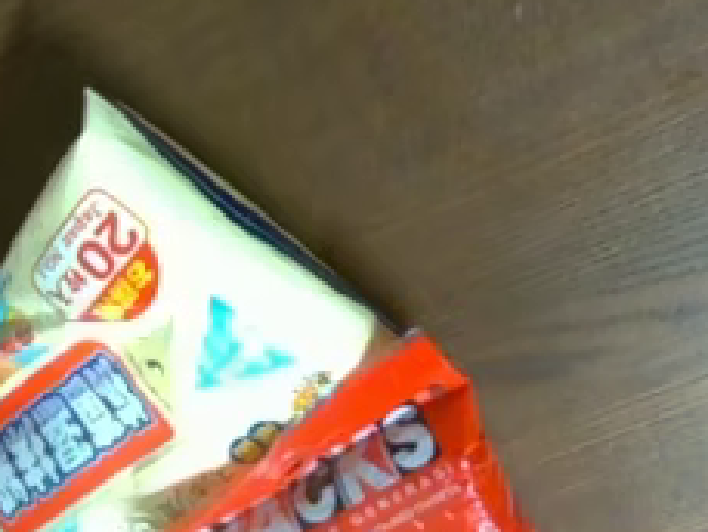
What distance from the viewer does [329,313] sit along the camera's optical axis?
0.312 meters

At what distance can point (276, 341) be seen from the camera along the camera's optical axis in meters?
0.312

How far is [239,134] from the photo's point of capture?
0.329 meters

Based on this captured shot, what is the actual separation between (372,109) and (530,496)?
14.4cm

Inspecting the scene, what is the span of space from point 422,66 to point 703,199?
100 millimetres

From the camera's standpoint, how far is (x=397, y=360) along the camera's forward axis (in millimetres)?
315

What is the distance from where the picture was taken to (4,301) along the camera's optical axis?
0.318 meters

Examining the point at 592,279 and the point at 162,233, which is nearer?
the point at 162,233

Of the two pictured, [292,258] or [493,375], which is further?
[493,375]

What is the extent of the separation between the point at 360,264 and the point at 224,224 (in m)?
0.057

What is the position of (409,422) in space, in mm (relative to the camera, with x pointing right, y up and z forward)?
(17, -48, 319)

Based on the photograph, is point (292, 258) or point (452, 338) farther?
point (452, 338)

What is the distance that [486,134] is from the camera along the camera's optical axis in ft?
1.055

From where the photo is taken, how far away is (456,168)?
32.6cm

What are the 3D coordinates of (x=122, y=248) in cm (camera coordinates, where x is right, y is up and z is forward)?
(-6.9, 0.6, 30.0)

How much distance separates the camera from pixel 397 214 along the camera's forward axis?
0.332 m

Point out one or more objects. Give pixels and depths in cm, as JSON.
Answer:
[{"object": "snack bag", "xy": [100, 372], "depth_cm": 32.0}]

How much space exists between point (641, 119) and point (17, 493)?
0.771 feet
